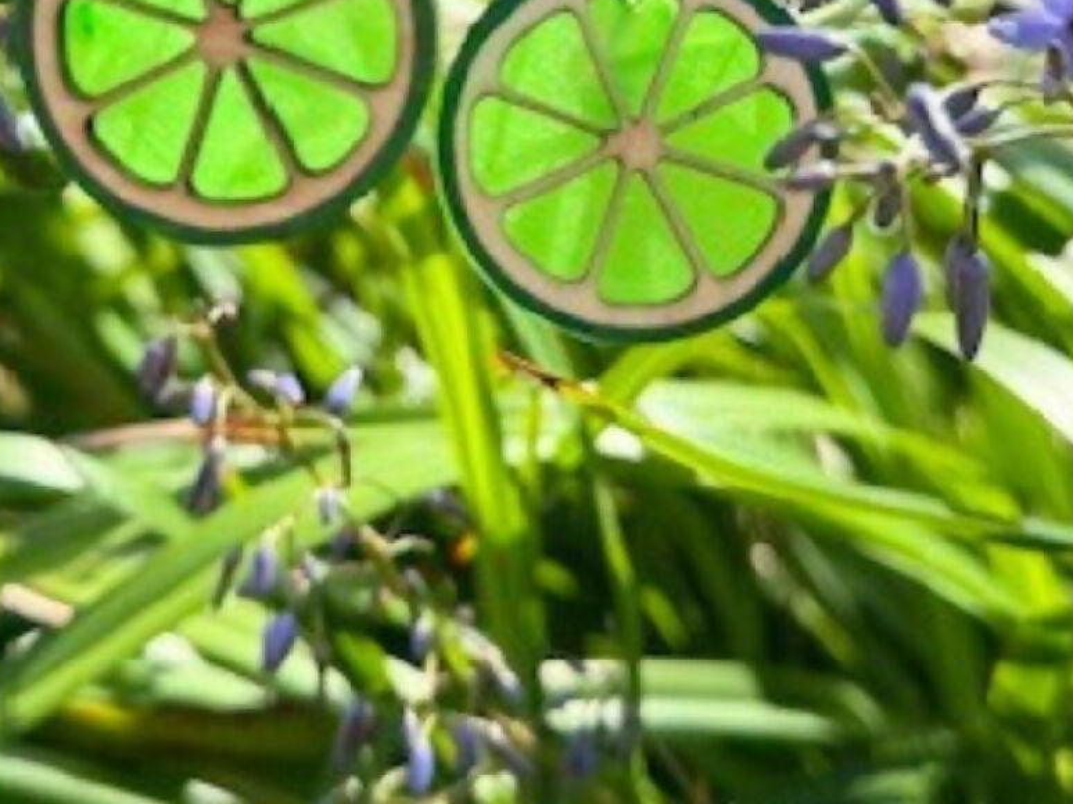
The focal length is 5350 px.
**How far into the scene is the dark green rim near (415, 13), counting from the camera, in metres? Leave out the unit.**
0.540

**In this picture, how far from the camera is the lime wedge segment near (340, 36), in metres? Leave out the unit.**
0.543

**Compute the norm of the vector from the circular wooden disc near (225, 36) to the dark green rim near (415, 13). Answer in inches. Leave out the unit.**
0.8

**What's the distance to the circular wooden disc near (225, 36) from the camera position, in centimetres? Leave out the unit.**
54.8

